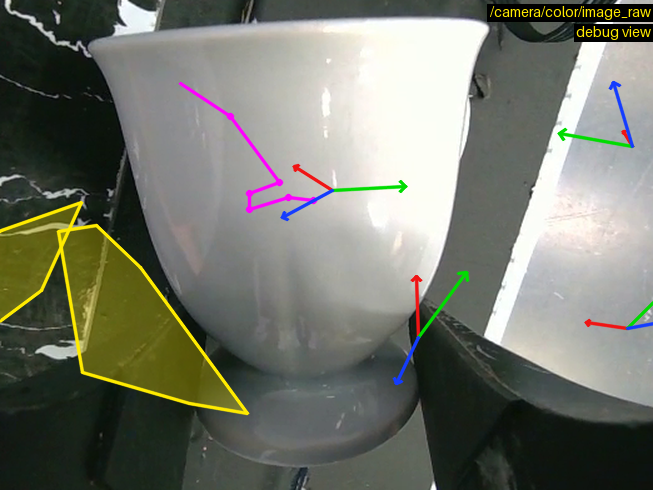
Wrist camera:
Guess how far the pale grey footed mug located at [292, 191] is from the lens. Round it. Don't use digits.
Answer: Nine centimetres.
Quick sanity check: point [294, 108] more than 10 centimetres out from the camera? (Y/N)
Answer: N.
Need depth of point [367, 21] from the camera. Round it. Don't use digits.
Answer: Eight centimetres.
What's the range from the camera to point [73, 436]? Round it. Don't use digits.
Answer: Six centimetres.
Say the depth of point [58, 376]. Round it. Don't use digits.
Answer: Eight centimetres.
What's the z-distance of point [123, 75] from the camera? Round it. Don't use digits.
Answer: Ten centimetres.
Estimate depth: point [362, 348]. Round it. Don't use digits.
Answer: Twelve centimetres.
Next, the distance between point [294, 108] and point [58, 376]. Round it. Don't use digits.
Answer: Six centimetres.
